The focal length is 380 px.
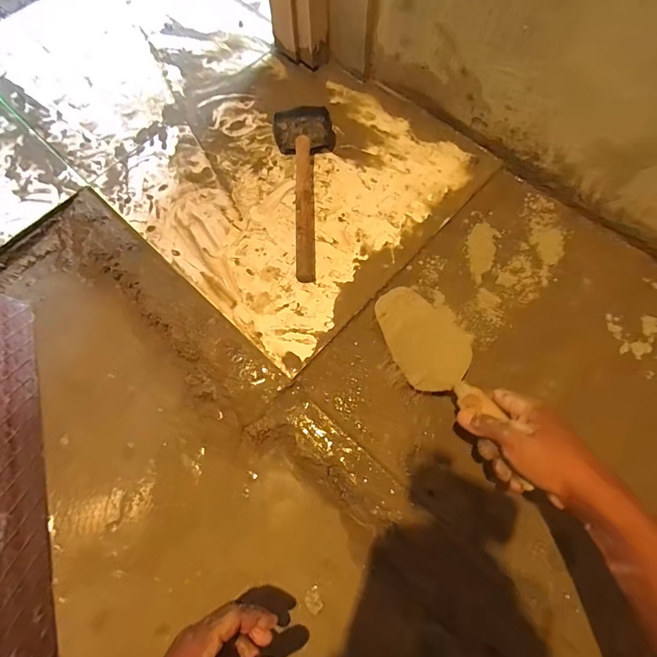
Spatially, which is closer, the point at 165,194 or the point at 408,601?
the point at 408,601

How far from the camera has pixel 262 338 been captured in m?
0.547

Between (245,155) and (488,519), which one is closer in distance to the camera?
(488,519)

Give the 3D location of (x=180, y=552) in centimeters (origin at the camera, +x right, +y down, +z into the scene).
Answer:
(-19.4, 29.3, 49.2)

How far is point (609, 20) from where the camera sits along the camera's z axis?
1.386ft

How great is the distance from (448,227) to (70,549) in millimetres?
702

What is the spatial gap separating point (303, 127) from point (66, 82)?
490 millimetres

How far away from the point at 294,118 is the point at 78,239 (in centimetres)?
41.6

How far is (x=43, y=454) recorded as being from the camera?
530mm

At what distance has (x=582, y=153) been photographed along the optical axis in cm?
53.6

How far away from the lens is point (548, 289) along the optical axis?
56.1 centimetres

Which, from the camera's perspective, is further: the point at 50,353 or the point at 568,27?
the point at 50,353

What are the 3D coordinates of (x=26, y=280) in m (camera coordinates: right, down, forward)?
(-0.506, -0.081, 0.630)

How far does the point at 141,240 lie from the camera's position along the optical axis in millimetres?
606

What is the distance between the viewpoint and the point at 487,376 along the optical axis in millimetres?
519

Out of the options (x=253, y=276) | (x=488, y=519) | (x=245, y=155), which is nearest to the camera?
(x=488, y=519)

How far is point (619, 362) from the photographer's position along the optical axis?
52.9 cm

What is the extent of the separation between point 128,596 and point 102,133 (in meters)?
0.733

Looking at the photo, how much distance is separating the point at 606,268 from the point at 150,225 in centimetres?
71.8

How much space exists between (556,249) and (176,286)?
1.937 ft

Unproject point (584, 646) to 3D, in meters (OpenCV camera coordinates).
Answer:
(0.283, 0.352, 0.415)

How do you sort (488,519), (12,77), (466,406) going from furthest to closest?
1. (12,77)
2. (488,519)
3. (466,406)

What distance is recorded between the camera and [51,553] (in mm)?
485
